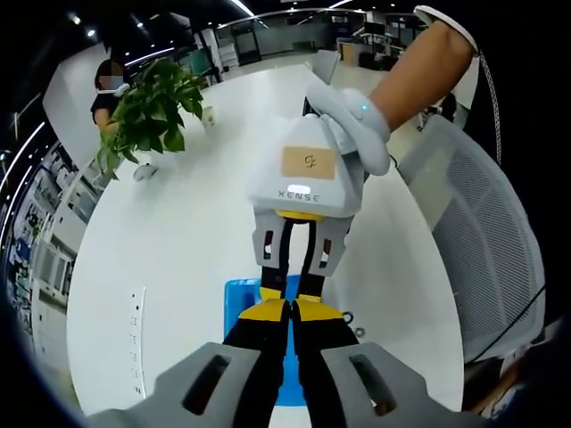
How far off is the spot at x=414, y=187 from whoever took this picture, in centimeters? 35.5cm
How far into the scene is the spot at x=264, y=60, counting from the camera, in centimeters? 448.8cm
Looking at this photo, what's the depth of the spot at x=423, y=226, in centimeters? 27.8cm
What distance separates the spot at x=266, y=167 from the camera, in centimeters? 8.9cm
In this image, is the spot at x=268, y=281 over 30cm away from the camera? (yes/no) no
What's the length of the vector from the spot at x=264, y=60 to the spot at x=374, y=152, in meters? 6.667m
